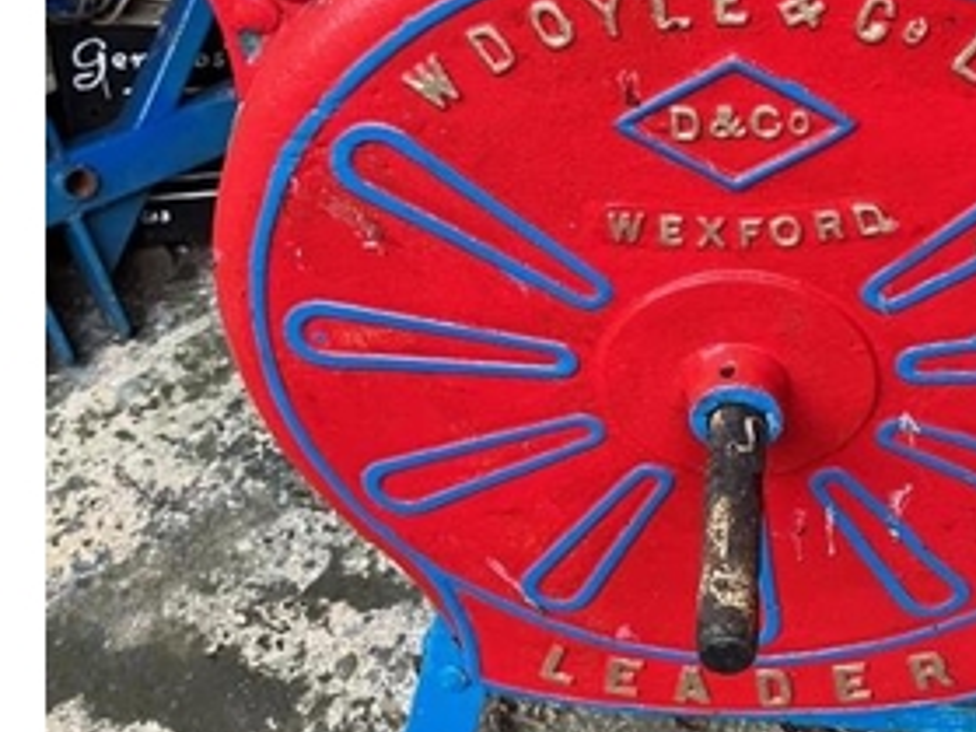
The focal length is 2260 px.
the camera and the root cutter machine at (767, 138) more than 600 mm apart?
yes
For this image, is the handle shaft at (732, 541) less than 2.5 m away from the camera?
yes
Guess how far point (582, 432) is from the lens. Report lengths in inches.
approximately 53.5 in
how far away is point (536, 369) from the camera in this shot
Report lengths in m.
approximately 1.334 m
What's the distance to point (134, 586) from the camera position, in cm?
approximately 202.7 cm
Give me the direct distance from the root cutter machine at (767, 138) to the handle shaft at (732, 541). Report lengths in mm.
approximately 225 mm
